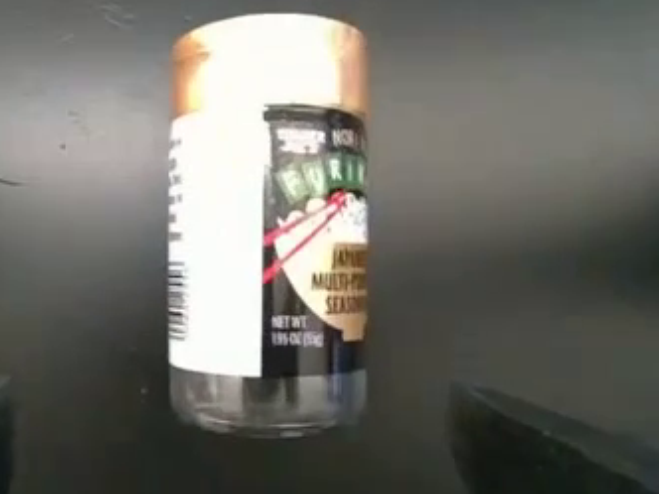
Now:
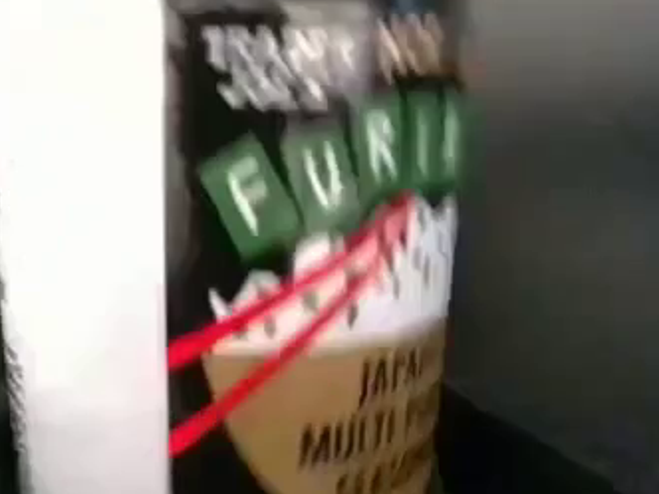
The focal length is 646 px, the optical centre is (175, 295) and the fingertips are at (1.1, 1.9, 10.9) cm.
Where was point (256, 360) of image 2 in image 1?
[294, 244]
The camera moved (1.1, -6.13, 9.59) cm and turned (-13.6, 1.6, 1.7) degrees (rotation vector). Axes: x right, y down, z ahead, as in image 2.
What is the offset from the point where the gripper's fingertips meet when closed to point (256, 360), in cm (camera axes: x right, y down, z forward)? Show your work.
Match in image 1: (294, 244)
Lens distortion: small
Corrected for the turn = (294, 244) rotated by (13.6, -1.6, -1.7) degrees = (277, 81)
Shift in y = 81 − 360 = -279 px
Pixels from centre = 81 − 295 = -214 px
Depth = (focal length × move down − pixels from centre × move ahead) ÷ shift = (646 × (-6.13) − (-214) × 9.59) ÷ (-279) = (-3959.98 − (-2052.26)) ÷ (-279) = -1907.72 ÷ (-279) = 6.8 cm
Right of the camera = (x − centre x) × depth ÷ focal length = (256 − 175) × 6.8 ÷ 646 = 0.9 cm
Down from the camera = (y − centre y) × depth ÷ focal length = (360 − 295) × 6.8 ÷ 646 = 0.7 cm
Offset = (right, down, depth) − fingertips = (0.9, 0.7, 6.8) − (1.1, 1.9, 10.9) = (-0.2, -1.2, -4.1) cm
Would closing now pinch that exact spot? no
